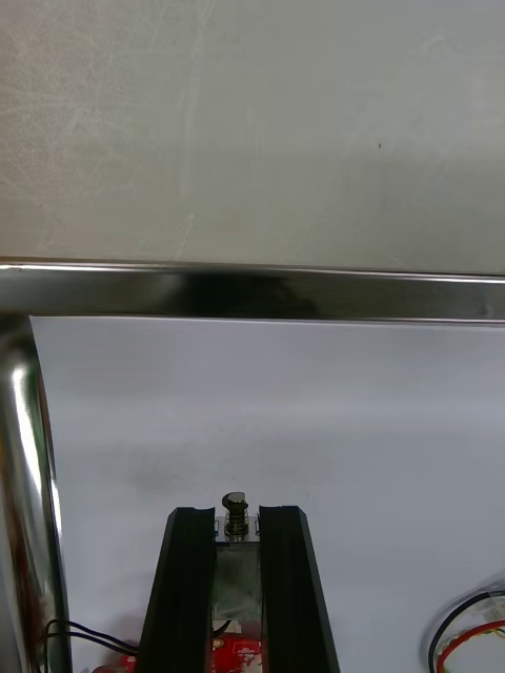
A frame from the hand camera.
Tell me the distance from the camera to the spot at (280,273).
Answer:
3.6 inches
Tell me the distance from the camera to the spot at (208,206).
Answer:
4.5 inches
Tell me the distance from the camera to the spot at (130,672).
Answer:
5.8 inches
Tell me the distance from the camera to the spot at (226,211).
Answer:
4.5 inches
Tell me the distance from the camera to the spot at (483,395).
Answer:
5.5 inches
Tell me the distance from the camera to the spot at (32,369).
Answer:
4.7 inches
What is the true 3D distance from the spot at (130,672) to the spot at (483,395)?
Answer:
6.3 inches
